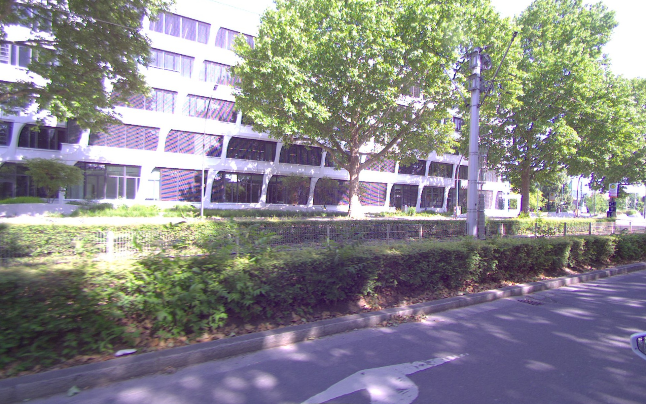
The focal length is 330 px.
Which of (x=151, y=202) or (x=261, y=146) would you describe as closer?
(x=151, y=202)

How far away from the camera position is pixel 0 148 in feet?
97.2

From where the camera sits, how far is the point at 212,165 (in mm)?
33147

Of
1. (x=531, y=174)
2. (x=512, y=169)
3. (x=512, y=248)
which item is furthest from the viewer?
(x=531, y=174)

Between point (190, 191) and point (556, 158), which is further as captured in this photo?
point (556, 158)

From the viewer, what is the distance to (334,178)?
3460cm

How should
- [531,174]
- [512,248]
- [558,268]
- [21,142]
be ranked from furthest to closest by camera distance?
[531,174] → [21,142] → [558,268] → [512,248]

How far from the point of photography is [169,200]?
3134cm

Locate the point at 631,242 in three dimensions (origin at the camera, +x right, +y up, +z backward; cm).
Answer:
(961, -114, -1040)

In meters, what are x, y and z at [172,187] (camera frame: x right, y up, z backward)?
(-14.61, 1.61, -31.69)

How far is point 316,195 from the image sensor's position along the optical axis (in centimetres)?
3956

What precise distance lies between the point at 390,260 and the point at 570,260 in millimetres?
5882

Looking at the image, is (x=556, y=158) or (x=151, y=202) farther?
(x=556, y=158)

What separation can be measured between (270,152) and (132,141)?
13.1 m

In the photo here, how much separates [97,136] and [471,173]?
99.8 feet

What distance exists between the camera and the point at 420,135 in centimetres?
3501

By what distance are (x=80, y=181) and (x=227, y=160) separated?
12.6 m

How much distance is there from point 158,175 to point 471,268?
3103cm

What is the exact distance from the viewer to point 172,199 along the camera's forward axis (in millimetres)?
31484

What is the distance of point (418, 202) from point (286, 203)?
79.3 feet

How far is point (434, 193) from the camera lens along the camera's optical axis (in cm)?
4989

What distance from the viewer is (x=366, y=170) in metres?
43.0

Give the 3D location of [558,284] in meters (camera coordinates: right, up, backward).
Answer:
(4.85, -1.60, -6.90)
